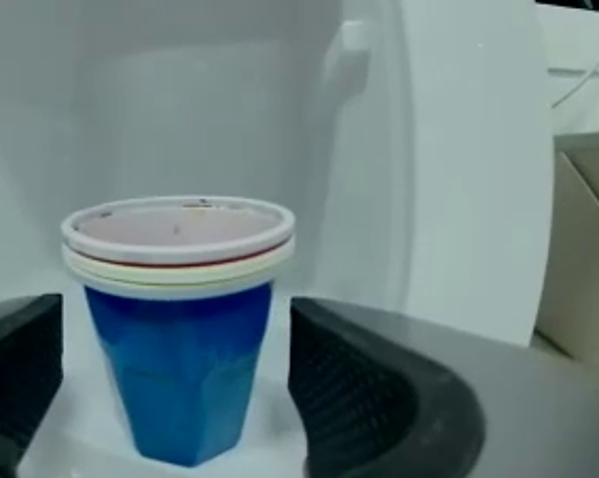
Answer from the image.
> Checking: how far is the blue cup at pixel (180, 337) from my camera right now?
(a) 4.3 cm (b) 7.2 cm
(b) 7.2 cm
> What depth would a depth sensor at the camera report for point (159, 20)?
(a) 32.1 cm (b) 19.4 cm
(b) 19.4 cm
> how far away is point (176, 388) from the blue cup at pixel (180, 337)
1.8 cm
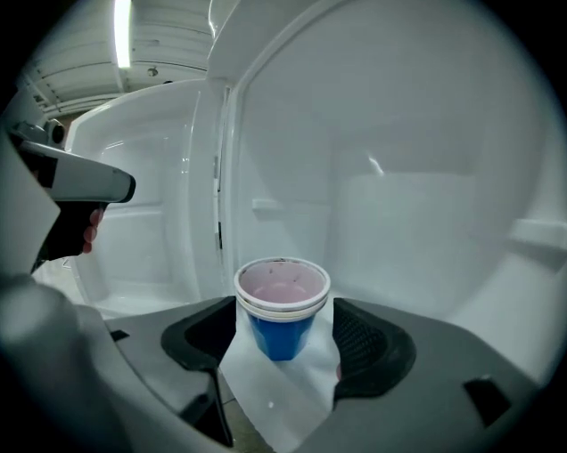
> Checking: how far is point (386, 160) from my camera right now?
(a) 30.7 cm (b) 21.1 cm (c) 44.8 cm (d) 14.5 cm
(d) 14.5 cm
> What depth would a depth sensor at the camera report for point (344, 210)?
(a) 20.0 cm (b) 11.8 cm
(a) 20.0 cm
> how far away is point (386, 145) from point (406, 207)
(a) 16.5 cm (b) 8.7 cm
(b) 8.7 cm
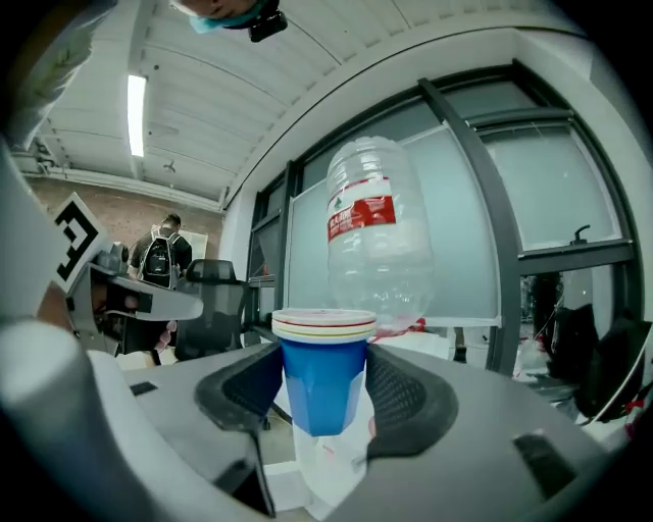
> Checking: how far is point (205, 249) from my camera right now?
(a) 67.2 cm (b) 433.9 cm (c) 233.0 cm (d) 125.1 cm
(c) 233.0 cm
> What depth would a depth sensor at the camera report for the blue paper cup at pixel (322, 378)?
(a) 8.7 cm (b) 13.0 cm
(a) 8.7 cm
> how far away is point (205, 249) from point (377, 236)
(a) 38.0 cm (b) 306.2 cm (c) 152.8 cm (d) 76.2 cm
(b) 306.2 cm
